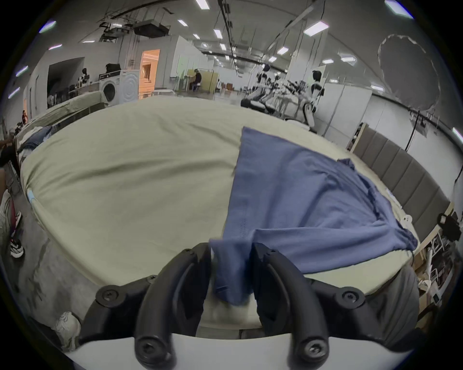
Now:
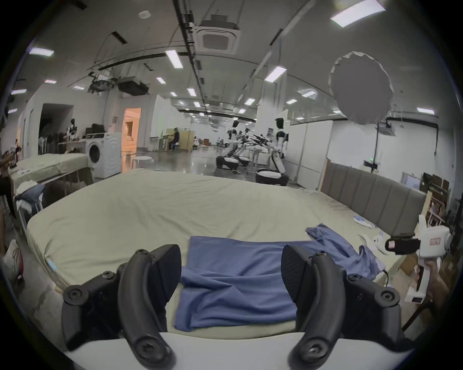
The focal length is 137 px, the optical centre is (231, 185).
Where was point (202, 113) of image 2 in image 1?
[227, 57]
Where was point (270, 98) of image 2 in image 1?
[306, 52]
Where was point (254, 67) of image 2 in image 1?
[291, 18]
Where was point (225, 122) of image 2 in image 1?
[251, 69]
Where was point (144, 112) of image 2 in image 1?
[164, 54]
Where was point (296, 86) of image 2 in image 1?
[335, 47]
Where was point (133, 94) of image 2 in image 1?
[151, 37]
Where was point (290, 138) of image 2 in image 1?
[325, 95]
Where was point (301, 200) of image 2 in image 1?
[340, 152]
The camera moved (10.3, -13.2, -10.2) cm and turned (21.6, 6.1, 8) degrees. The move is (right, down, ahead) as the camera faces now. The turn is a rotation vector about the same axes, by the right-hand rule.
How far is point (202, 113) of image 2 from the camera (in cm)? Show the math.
Match in image 1: (227, 57)
Lens distortion: too large to triangulate
Depth ≈ 756.7 cm
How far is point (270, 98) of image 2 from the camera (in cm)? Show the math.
Match in image 1: (306, 52)
Lens distortion: too large to triangulate
Depth ≈ 561.8 cm
